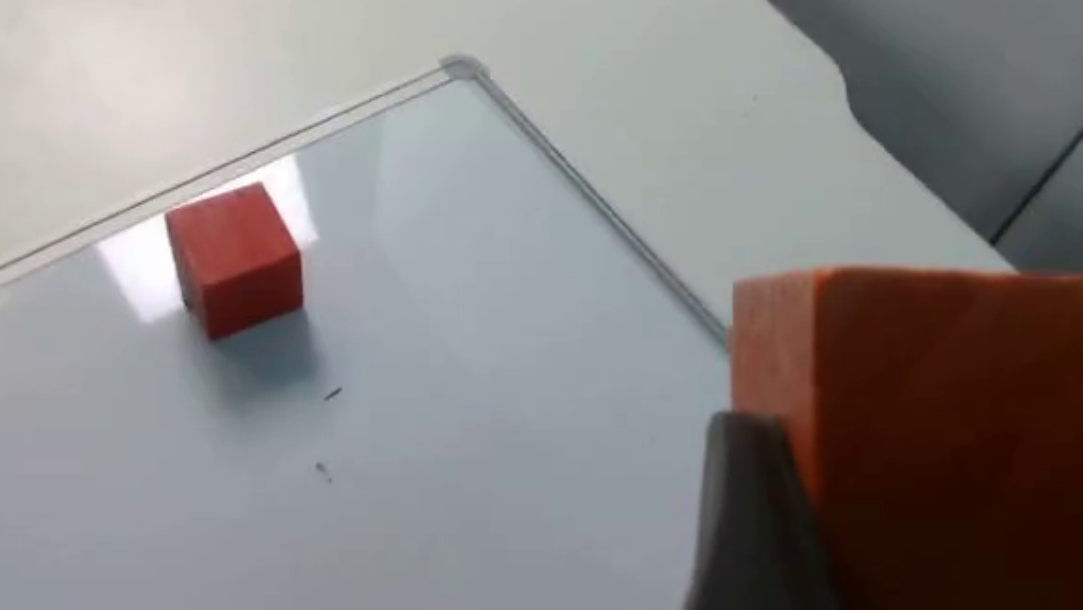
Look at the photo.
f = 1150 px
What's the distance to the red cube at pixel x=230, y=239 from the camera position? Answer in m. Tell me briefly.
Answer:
From the lens, the red cube at pixel x=230, y=239 is about 0.555m away.
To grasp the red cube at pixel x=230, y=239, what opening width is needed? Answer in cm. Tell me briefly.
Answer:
The red cube at pixel x=230, y=239 measures 5.7cm across.
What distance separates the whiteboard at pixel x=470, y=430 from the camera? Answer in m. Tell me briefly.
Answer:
The camera sees the whiteboard at pixel x=470, y=430 at a depth of 0.574m.
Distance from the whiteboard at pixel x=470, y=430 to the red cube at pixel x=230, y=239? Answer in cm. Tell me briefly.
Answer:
The distance from the red cube at pixel x=230, y=239 to the whiteboard at pixel x=470, y=430 is 15.0cm.
